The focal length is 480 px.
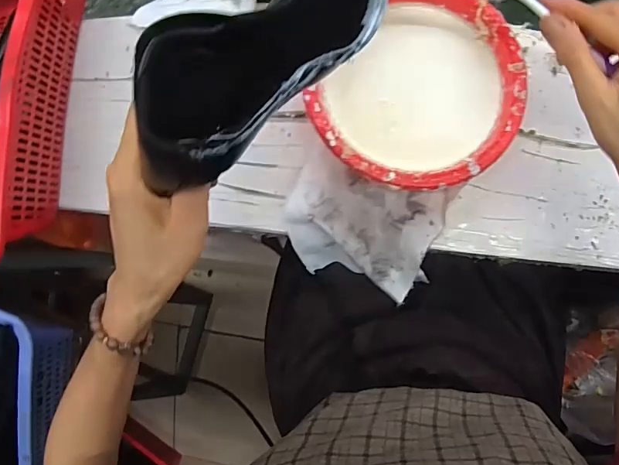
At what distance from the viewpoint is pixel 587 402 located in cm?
60.5

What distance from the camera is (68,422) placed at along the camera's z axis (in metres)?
0.31

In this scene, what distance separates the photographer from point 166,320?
48.46 inches

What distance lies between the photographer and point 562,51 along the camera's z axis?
0.841 feet

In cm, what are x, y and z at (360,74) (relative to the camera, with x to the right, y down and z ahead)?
(4.5, -14.0, 40.6)

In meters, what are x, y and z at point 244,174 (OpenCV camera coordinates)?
(-0.065, -0.058, 0.470)

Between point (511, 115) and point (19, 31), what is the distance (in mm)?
445

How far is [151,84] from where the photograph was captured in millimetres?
204

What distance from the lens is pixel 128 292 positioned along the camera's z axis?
284 millimetres

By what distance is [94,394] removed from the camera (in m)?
0.30

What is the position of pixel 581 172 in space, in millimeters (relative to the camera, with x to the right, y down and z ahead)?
(278, -59, 427)

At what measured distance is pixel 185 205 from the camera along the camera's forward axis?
0.28 m

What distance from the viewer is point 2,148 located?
1.149 feet
